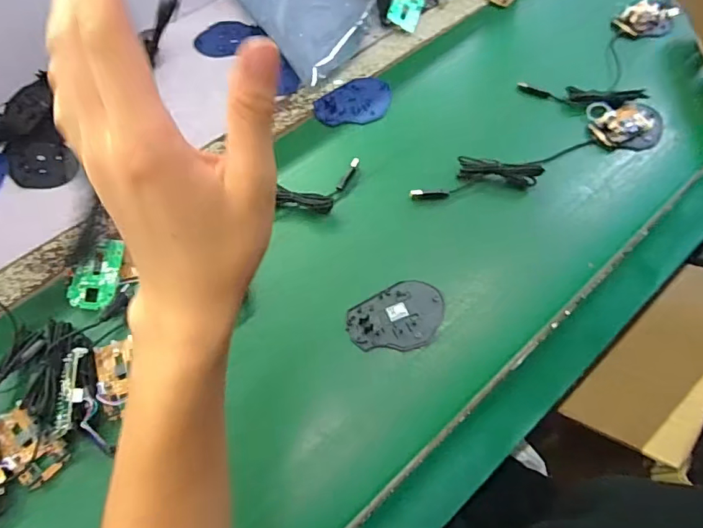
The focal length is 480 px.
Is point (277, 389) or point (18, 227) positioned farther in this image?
point (18, 227)

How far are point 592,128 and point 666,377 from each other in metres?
0.34

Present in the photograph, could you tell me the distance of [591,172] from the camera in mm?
634

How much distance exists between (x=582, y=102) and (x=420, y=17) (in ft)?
0.91

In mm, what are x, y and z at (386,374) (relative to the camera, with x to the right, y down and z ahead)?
(38, 118, 508)

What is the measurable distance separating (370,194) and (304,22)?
1.007 feet

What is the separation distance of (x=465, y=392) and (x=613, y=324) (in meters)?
0.18

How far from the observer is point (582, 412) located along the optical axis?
643 millimetres

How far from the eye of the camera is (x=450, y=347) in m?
0.52

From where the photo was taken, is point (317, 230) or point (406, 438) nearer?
point (406, 438)

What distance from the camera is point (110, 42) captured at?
172 millimetres

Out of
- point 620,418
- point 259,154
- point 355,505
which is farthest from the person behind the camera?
point 620,418

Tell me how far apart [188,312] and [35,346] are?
37.8 cm

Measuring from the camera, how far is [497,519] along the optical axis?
1.752 feet

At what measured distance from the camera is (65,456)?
461 mm

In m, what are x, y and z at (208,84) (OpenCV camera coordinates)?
(-0.223, -0.280, 0.744)

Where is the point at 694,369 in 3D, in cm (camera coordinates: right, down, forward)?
(43.0, 13.3, 59.6)

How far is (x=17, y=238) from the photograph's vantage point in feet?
2.01

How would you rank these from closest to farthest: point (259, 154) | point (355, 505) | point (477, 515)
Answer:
point (259, 154) < point (355, 505) < point (477, 515)

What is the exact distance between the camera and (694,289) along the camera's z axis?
69.0 centimetres

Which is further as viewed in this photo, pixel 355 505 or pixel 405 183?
pixel 405 183

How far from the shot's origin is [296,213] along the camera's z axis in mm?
588

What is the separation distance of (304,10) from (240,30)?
0.334 ft
